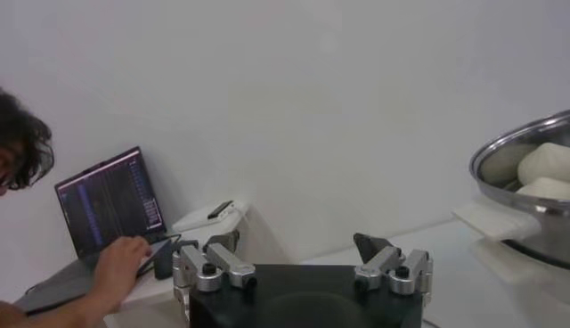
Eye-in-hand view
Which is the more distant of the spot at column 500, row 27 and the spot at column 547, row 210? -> The spot at column 500, row 27 lies farther out.
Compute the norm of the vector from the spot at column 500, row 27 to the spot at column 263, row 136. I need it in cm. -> They're about 53.5 cm apart.
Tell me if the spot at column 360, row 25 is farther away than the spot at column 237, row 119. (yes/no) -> no
